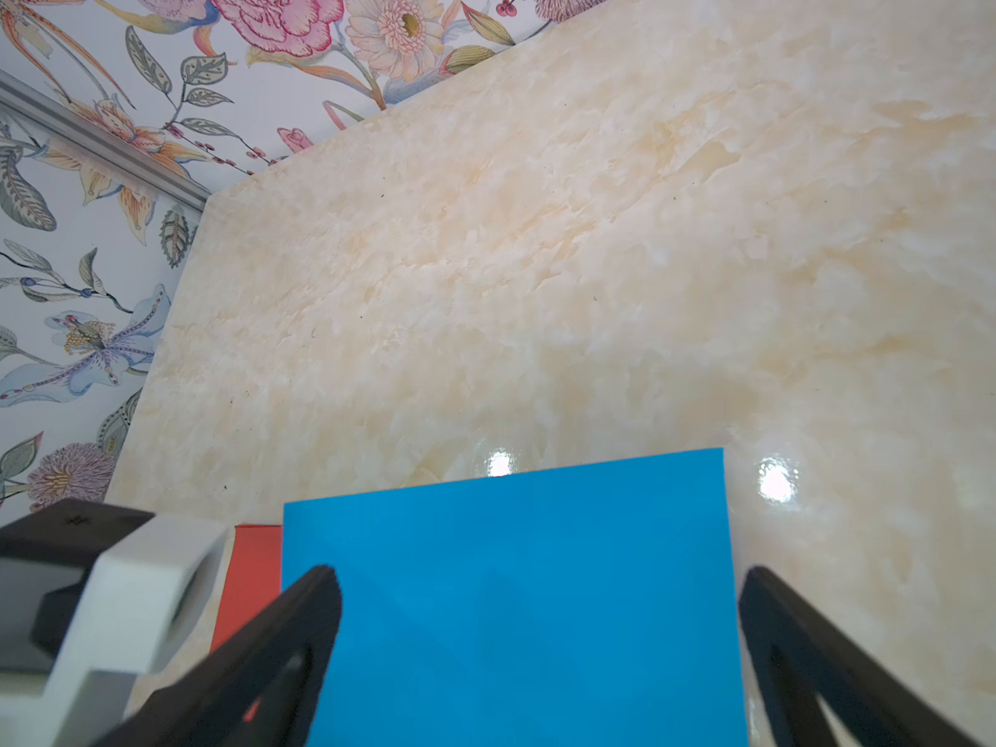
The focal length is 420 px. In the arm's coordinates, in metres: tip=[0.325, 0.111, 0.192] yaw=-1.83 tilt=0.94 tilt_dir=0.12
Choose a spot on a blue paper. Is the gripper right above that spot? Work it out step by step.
Blue paper: at (538, 595)
Where the gripper would land: (680, 567)
Offset right in the picture: about -0.042 m
Offset up in the picture: about -0.008 m
Picture right, in the arm's axes = (cos(yaw), sin(yaw)) = (cos(-1.83), sin(-1.83)) = (-0.256, -0.967)
Picture up, in the arm's axes = (-sin(yaw), cos(yaw)) = (0.967, -0.256)
Move = offset right * picture right + offset up * picture up = -0.042 * (-0.256, -0.967) + (-0.008) * (0.967, -0.256) = (0.003, 0.043) m
Target = tip + move = (0.325, 0.111) + (0.003, 0.043) = (0.328, 0.154) m
Length of the move = sqrt(0.003^2 + 0.043^2) = 0.043 m
Lined up (within 0.02 m)? 0.043 >= 0.02, so no
